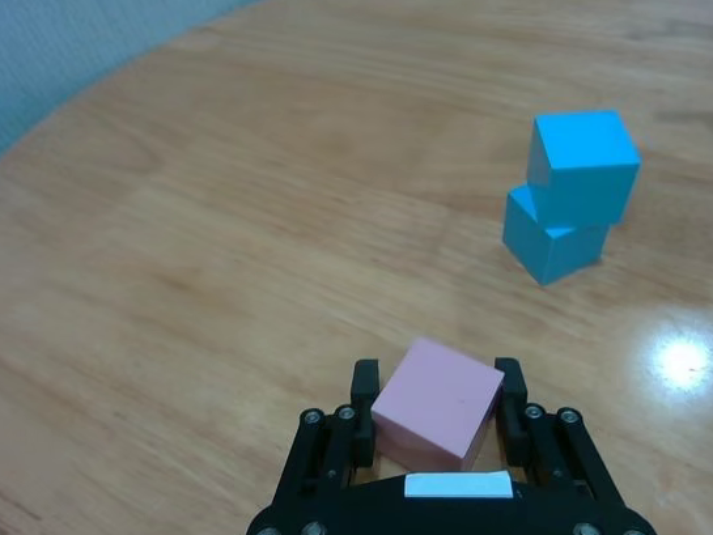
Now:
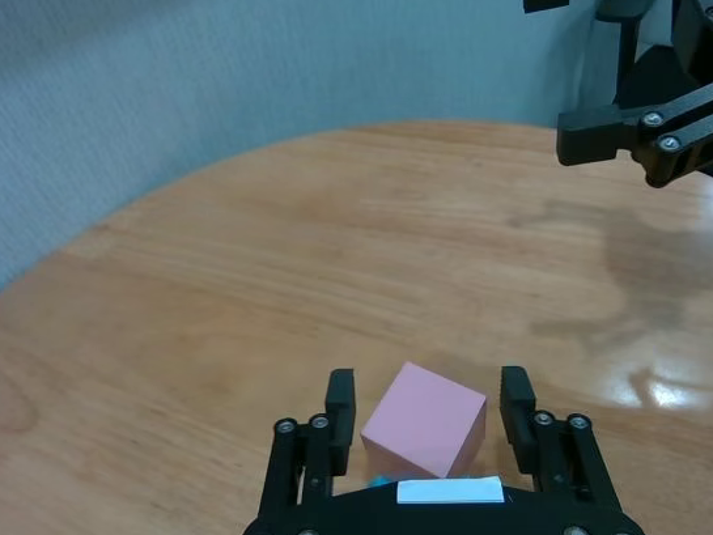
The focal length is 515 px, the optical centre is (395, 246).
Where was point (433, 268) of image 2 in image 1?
[549, 68]
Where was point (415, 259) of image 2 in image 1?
[530, 60]
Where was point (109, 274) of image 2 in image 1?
[216, 62]
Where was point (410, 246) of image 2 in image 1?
[523, 50]
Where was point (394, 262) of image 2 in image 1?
[508, 61]
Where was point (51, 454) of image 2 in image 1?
[175, 188]
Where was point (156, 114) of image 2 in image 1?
out of view
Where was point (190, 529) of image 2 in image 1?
[317, 246]
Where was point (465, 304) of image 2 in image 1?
[584, 95]
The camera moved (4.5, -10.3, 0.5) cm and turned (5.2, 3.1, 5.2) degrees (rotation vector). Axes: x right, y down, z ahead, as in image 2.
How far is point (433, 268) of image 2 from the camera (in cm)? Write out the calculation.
Match in image 1: (549, 68)
Lens distortion: small
With the camera's turn undone = (549, 68) rotated by (-5.2, -3.1, -5.2) degrees = (501, 110)
Parallax in y = 110 - 268 = -158 px
Pixels from centre = 110 - 246 = -136 px
Depth = (focal length · move down - pixels from centre · move ahead) / parallax = (515 · (-10.3) - (-136) · 0.5) / (-158) = (-5304.5 - (-68)) / (-158) = -5236.5 / (-158) = 33.1 cm
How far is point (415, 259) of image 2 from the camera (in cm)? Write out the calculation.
Match in image 1: (530, 60)
Lens distortion: small
With the camera's turn undone = (530, 60) rotated by (-5.2, -3.1, -5.2) degrees = (483, 103)
Parallax in y = 103 - 259 = -156 px
Pixels from centre = 103 - 246 = -143 px
Depth = (focal length · move down - pixels from centre · move ahead) / parallax = (515 · (-10.3) - (-143) · 0.5) / (-156) = (-5304.5 - (-71.5)) / (-156) = -5233 / (-156) = 33.5 cm
